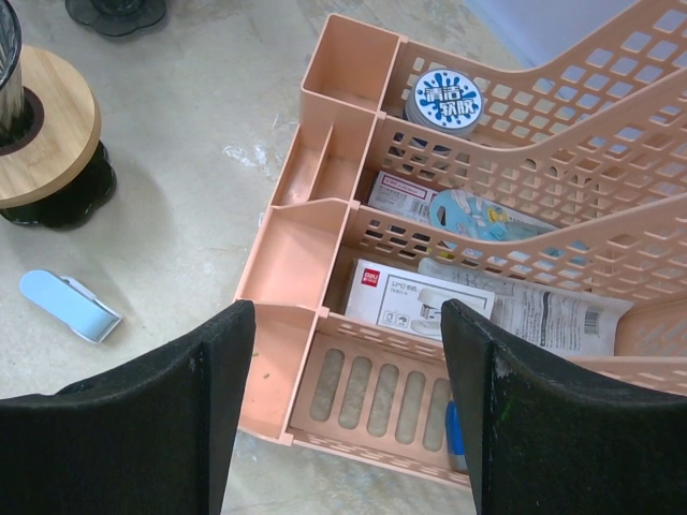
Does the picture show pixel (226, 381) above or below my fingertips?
Pixel (226, 381) appears below the fingertips in the picture.

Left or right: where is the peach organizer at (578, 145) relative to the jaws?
The peach organizer at (578, 145)? right.

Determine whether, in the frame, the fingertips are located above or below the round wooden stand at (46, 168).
In the frame, the fingertips are below the round wooden stand at (46, 168).

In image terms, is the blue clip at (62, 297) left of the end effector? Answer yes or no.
yes

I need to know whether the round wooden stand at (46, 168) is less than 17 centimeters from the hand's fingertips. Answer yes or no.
no

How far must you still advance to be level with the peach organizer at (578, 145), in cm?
Approximately 17 centimeters.

